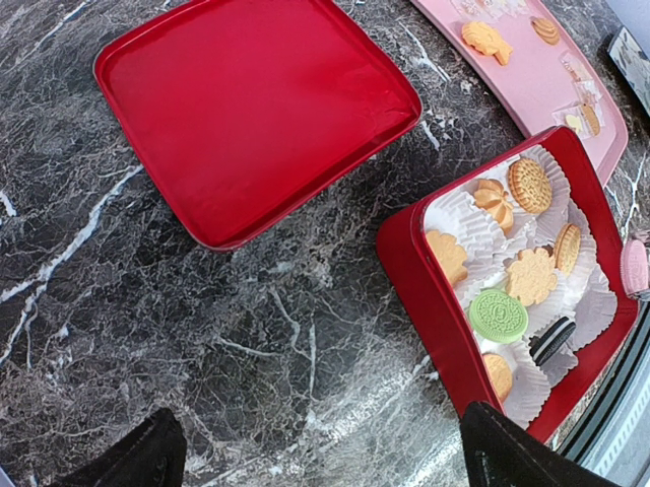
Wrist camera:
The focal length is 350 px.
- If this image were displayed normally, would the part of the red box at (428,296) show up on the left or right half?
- Right.
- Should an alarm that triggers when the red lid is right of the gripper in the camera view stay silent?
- Yes.
